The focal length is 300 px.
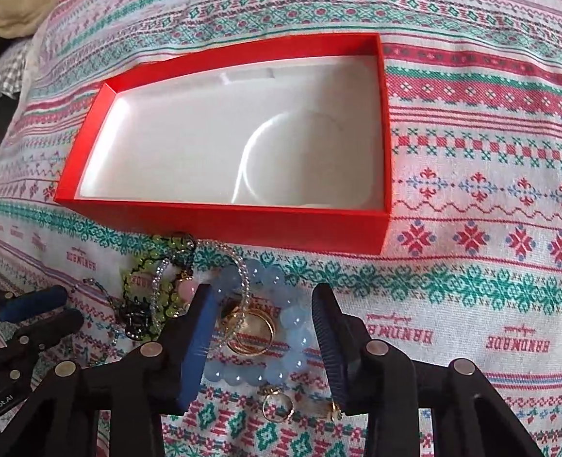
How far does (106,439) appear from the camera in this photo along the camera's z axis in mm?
135

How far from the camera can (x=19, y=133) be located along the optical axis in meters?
0.278

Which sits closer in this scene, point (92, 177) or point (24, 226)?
point (92, 177)

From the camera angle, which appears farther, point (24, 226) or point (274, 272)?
point (24, 226)

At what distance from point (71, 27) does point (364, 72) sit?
55.6cm

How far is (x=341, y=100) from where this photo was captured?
13.1cm

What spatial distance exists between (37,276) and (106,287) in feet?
0.342

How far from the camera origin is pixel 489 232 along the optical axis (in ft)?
0.398

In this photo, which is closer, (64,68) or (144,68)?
(144,68)

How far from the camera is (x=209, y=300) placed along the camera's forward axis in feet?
0.345

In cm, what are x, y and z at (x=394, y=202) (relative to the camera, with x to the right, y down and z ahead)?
(6.0, -1.3, 14.8)

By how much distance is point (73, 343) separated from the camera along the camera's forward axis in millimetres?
169

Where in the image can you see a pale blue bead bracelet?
(289, 340)

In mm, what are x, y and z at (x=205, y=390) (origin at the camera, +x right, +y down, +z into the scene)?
(-41, 90, 144)

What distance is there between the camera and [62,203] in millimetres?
145

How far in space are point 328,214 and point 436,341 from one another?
8.2 cm

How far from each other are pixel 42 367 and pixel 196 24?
33.1cm

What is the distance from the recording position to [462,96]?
0.495ft
